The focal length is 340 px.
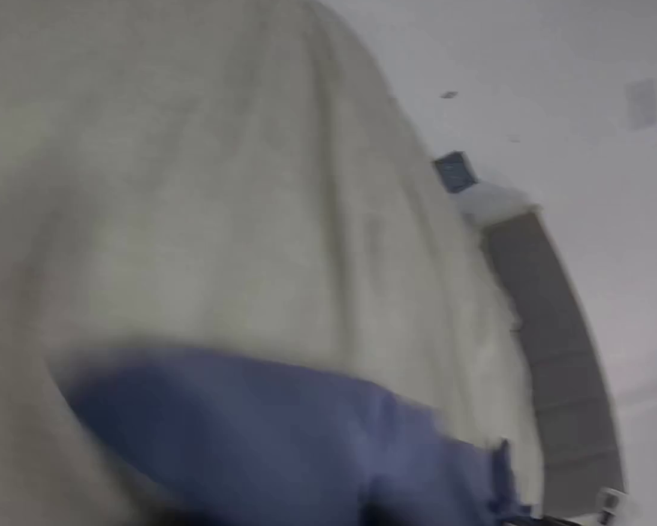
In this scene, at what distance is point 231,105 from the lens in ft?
0.629

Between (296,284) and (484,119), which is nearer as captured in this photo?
(296,284)

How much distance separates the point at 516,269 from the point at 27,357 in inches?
51.58

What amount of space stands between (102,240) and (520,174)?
58.48 inches

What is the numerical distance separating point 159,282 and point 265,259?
55 mm

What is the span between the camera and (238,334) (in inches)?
5.09

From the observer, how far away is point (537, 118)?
3.485 ft

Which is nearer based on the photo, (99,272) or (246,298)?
(99,272)

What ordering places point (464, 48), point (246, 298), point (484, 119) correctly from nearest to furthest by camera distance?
point (246, 298)
point (464, 48)
point (484, 119)

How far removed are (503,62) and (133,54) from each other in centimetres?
120.9

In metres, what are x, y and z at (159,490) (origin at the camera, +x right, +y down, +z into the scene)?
(-0.044, 0.058, 0.067)

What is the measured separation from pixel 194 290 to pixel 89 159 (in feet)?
0.213

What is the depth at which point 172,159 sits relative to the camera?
137 millimetres

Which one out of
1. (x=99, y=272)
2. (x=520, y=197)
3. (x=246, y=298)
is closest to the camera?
(x=99, y=272)

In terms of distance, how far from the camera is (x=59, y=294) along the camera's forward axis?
0.078 metres

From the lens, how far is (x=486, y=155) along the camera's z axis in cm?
120.7

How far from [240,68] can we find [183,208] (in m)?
0.149

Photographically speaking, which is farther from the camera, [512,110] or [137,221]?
[512,110]

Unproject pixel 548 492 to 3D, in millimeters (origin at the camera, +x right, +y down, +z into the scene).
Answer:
(641, 593, 674)

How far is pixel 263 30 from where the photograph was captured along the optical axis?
11.58 inches

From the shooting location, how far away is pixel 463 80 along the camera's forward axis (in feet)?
3.329

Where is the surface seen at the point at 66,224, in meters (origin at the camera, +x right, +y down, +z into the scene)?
(-0.082, -0.016, 0.088)

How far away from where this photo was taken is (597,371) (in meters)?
0.783
